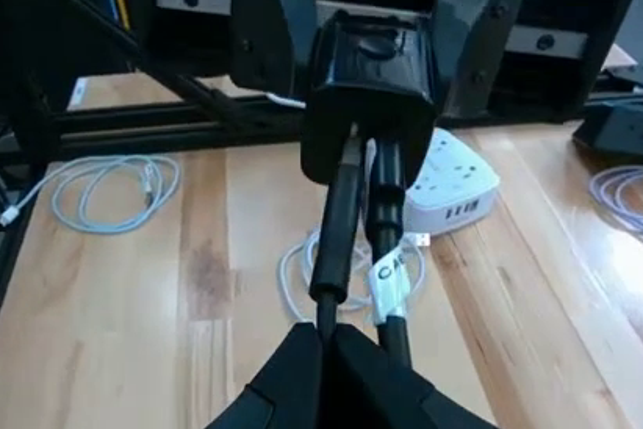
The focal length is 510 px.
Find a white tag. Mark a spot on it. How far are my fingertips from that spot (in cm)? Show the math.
Where the fingertips would meet: pixel (335, 345), depth ~ 10.9 cm
White tag: pixel (390, 287), depth ~ 10.5 cm
Forward = object depth - fingertip depth = 10.5 - 10.9 = -0.4 cm
Right of the fingertips ~ 1.1 cm
Down from the fingertips ~ -1.3 cm
Distance = sqrt(forward**2 + right**2 + down**2) = sqrt((-0.4)**2 + 1.1**2 + (-1.3)**2) = 1.7 cm
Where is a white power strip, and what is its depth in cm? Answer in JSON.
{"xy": [452, 191], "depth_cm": 46.1}
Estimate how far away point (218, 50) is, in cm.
22.0
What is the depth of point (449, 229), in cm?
47.9
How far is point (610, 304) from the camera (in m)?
0.424
